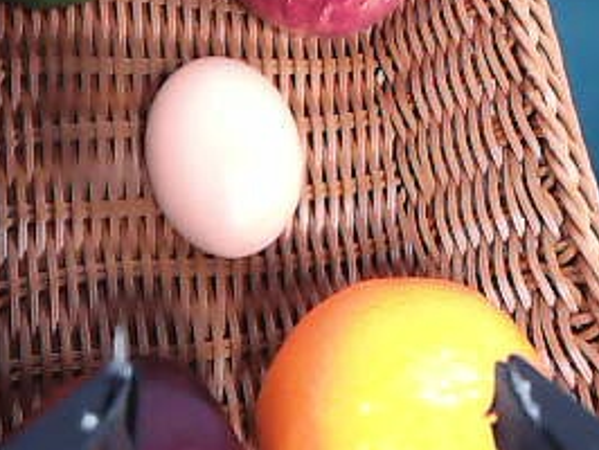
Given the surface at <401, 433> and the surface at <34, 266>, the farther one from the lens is the surface at <34, 266>.
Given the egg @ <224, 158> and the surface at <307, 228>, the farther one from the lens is the surface at <307, 228>.
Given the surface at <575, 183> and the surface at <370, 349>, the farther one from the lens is the surface at <575, 183>.
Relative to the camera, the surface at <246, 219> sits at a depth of 27.4 cm.
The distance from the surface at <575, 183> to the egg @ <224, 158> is 10.2 cm.
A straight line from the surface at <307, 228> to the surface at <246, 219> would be 4.8 cm long.
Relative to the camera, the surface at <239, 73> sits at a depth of 29.0 cm.
